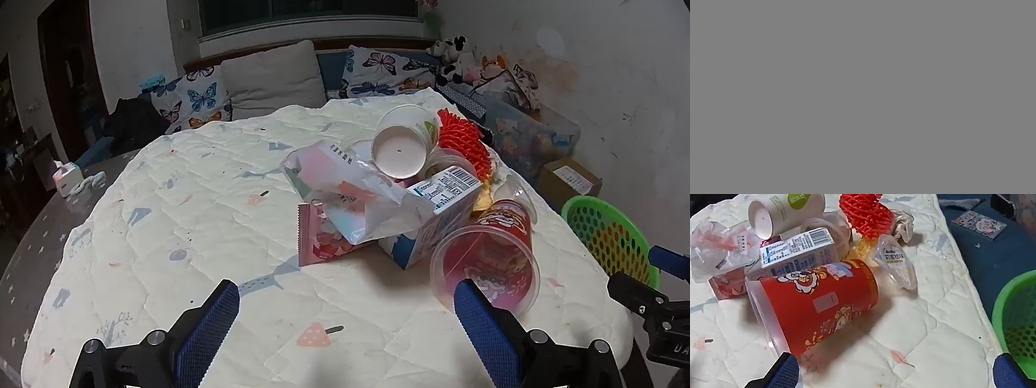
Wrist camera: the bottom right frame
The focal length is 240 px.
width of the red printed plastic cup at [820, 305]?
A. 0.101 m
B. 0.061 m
B
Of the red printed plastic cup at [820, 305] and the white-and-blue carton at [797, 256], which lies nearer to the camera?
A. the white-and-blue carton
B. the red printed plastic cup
B
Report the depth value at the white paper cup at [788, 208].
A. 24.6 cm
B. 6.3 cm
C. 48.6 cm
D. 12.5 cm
A
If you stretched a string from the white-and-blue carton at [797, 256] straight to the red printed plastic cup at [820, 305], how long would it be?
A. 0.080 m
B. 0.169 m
A
